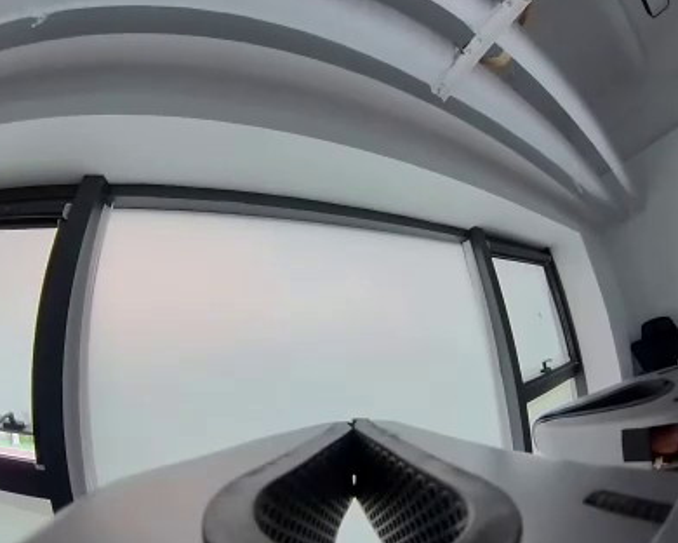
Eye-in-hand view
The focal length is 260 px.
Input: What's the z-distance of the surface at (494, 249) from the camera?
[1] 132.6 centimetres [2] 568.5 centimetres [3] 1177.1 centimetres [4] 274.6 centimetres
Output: [1] 132.6 centimetres
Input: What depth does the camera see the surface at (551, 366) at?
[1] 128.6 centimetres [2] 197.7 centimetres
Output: [1] 128.6 centimetres
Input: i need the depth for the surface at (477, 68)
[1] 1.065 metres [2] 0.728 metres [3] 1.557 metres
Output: [2] 0.728 metres
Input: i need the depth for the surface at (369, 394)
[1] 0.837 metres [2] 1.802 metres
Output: [1] 0.837 metres
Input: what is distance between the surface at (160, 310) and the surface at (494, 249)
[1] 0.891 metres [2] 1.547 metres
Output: [2] 1.547 metres
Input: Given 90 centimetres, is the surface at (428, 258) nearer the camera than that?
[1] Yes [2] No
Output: [2] No
